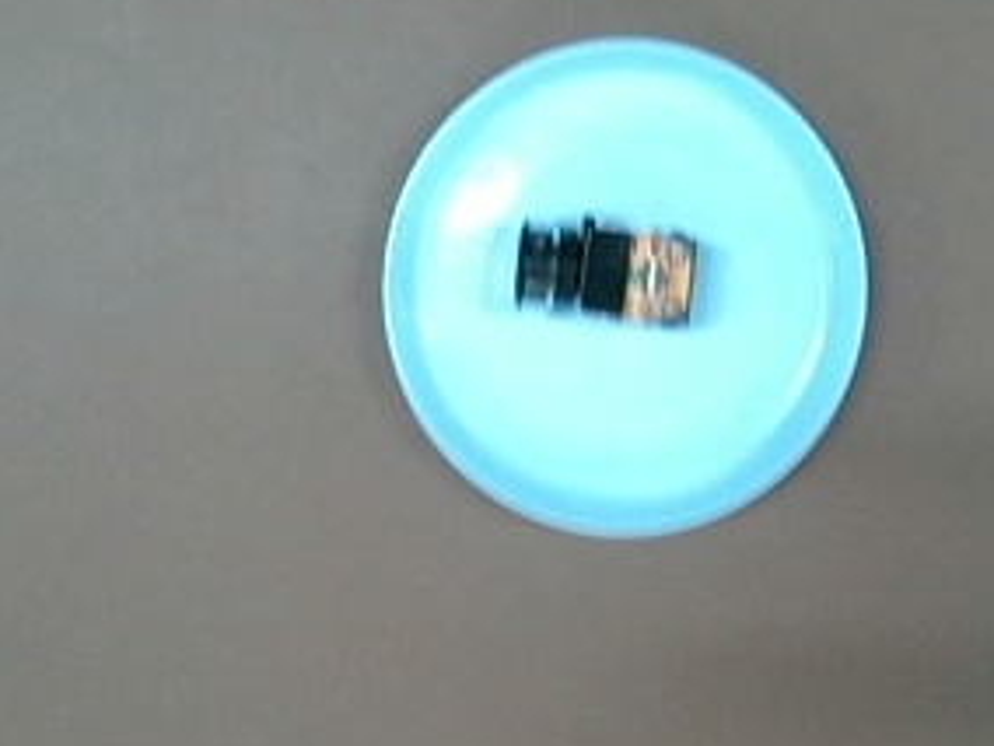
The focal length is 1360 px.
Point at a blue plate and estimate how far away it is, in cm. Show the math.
Position in the image: (600, 425)
Edges: (626, 40), (626, 534)
Size in the image = 534 - 40 = 494 px
Physical size ~ 18.8 cm
Distance from the camera = focal length * physical size / size in the image = 1360 * 18.8 / 494 = 51.8 cm
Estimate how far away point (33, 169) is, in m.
0.533
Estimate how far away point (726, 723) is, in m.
0.577
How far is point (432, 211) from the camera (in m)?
0.522
